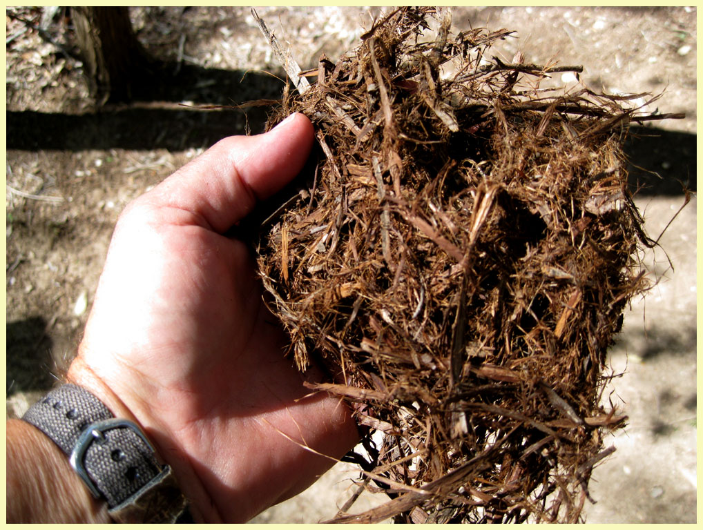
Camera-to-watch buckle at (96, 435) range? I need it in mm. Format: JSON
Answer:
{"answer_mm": 187}
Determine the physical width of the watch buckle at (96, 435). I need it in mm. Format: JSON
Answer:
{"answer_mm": 24}
